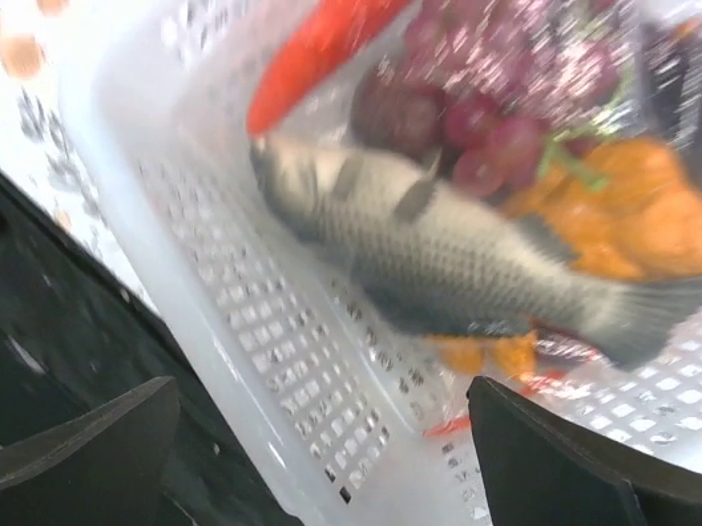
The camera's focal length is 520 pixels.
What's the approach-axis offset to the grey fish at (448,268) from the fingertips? 7.3 cm.
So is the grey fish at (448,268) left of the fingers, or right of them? Right.
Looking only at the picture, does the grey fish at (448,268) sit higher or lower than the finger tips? Higher.
